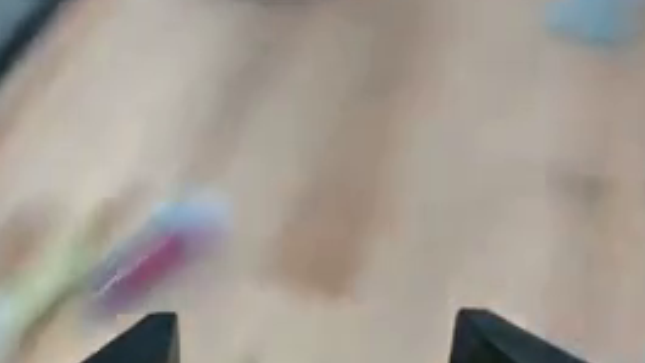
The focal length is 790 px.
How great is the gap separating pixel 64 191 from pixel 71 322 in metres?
0.08

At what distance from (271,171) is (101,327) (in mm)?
126

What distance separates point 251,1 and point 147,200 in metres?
0.18

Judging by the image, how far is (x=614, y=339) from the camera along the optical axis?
370mm

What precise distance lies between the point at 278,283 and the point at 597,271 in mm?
155

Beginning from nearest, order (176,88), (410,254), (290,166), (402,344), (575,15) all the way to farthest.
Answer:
(402,344), (410,254), (290,166), (176,88), (575,15)

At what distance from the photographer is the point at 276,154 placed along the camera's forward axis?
0.43 m

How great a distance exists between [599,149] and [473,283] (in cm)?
12.6

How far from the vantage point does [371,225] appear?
40.5 centimetres

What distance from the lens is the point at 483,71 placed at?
493 millimetres

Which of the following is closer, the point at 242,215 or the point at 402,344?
the point at 402,344

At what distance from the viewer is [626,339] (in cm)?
37.1

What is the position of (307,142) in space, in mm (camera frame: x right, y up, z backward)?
(-9, 21, -441)

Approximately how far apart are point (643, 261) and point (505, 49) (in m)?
0.17

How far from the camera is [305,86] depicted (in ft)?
1.55

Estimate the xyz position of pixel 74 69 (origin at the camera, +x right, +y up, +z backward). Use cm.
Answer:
(-15.0, 6.7, -46.8)

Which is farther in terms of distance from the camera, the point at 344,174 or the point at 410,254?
the point at 344,174

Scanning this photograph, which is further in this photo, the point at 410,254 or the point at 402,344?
the point at 410,254

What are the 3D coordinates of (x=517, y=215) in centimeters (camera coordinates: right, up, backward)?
(9.8, -1.8, -41.7)

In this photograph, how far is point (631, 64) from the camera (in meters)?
0.51

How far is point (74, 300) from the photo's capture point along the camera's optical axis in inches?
14.12

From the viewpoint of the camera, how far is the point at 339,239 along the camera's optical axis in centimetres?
39.7

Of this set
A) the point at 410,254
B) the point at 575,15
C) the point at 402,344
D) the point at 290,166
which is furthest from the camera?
the point at 575,15
